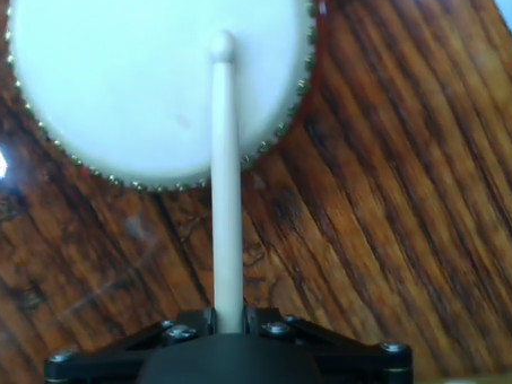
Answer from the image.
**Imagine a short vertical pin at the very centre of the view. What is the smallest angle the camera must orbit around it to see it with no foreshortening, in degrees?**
77

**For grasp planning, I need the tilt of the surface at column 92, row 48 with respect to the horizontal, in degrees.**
3

